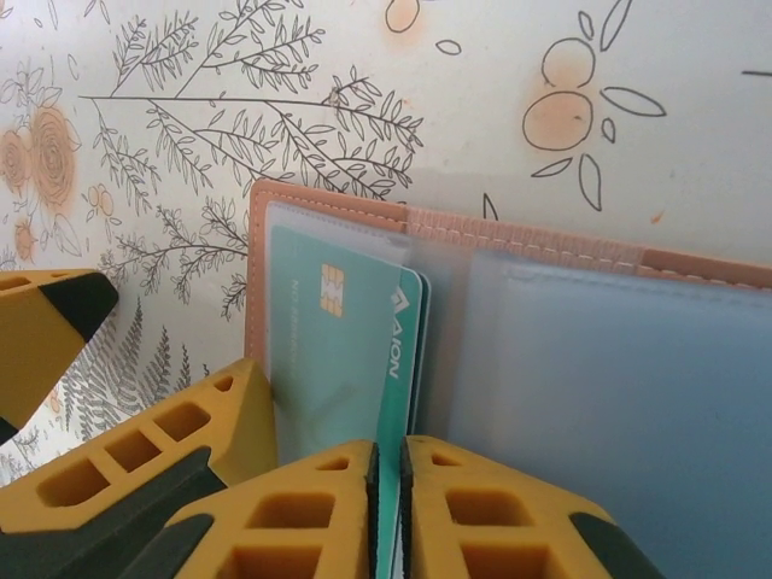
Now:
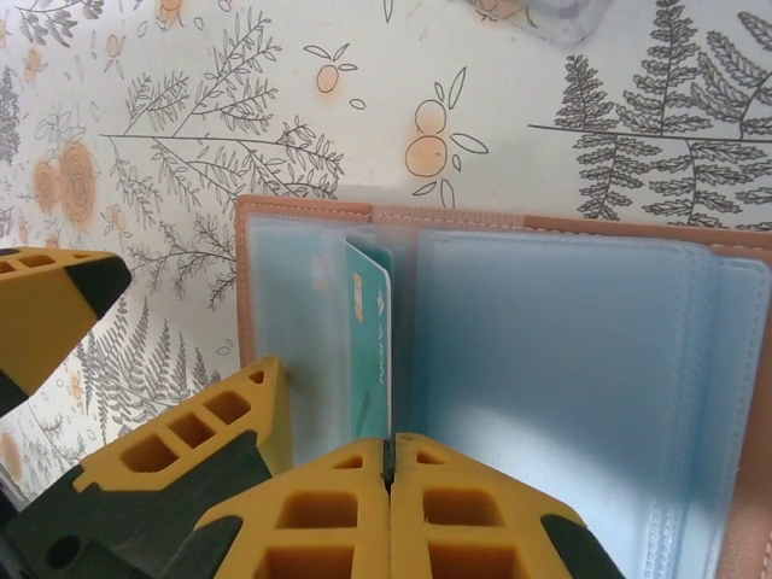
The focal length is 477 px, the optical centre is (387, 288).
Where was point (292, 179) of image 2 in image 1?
[344, 152]
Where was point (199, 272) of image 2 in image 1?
[209, 270]
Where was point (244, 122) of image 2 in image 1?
[275, 76]
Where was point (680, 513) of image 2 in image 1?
out of view
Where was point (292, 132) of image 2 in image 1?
[346, 88]
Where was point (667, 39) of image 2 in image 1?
out of view
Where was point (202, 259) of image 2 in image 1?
[213, 255]
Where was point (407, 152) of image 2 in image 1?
[525, 115]
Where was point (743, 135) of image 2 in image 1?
out of view
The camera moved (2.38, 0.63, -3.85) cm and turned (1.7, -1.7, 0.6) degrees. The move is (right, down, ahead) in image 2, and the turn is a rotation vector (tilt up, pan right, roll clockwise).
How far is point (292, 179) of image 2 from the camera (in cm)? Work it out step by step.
Same point in image 1: (344, 152)
Lens distortion: small
Corrected for the turn = (344, 152) rotated by (-1.7, 1.7, -0.6) degrees = (357, 168)
Disparity in x = 357 - 292 = 65 px
Pixels from centre = 357 - 387 = -30 px
Depth = (focal length * move right - pixels from centre * move ahead) / disparity = (477 * 2.38 - (-30) * (-3.85)) / 65 = (1135.26 - 115.5) / 65 = 1019.76 / 65 = 15.7 cm
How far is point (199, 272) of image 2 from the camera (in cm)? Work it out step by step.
Same point in image 1: (209, 270)
Lens distortion: small
Corrected for the turn = (209, 270) rotated by (-1.7, 1.7, -0.6) degrees = (225, 286)
Disparity in x = 225 - 199 = 26 px
Pixels from centre = 225 - 387 = -162 px
Depth = (focal length * move right - pixels from centre * move ahead) / disparity = (477 * 2.38 - (-162) * (-3.85)) / 26 = (1135.26 - 623.7) / 26 = 511.56 / 26 = 19.7 cm
